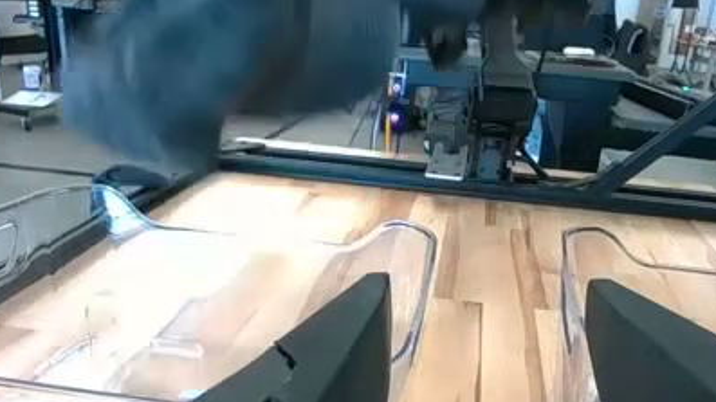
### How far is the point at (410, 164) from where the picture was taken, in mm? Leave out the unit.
770

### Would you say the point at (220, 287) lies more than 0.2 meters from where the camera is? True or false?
True.

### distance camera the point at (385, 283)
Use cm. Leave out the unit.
10.3

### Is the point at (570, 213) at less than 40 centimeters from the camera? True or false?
False.

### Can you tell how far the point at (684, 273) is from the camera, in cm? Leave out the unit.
53.6

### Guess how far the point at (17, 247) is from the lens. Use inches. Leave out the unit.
20.5

